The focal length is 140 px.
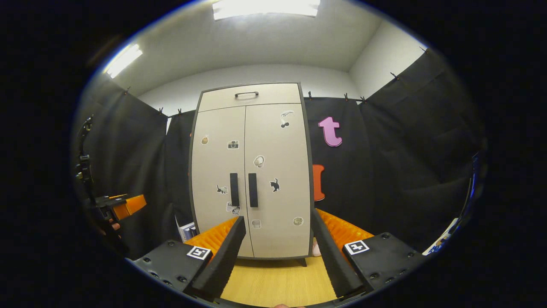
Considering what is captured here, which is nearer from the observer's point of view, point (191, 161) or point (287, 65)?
point (191, 161)

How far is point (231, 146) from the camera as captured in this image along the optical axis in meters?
0.56

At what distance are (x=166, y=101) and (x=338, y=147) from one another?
94.23 inches

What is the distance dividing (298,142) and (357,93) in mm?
1967

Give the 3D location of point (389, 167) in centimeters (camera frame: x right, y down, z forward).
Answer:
(85.2, 8.1, 74.9)

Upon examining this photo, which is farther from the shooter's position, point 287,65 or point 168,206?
point 287,65

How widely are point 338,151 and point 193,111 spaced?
4.510 ft

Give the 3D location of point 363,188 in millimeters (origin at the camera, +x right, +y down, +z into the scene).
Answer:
(776, 312, 991)

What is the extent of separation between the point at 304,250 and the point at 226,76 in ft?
7.57

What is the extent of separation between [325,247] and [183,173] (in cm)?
122.5

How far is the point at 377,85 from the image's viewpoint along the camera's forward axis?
3.952 feet

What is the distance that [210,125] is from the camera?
0.57m

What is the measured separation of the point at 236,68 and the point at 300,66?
1078 mm

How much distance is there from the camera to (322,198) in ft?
3.45

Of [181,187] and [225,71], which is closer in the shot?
[181,187]

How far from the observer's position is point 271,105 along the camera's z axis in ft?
1.94

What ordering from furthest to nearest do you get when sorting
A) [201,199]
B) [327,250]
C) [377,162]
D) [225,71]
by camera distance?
[225,71], [377,162], [201,199], [327,250]

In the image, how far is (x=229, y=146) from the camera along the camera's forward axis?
1.848 feet

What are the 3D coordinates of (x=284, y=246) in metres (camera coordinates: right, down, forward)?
(0.045, 0.448, 0.491)

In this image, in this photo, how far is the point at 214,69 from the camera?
1642mm

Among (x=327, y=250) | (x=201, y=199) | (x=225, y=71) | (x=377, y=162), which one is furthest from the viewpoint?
(x=225, y=71)

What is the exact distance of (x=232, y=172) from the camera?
0.55m

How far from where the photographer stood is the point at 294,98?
0.59 metres
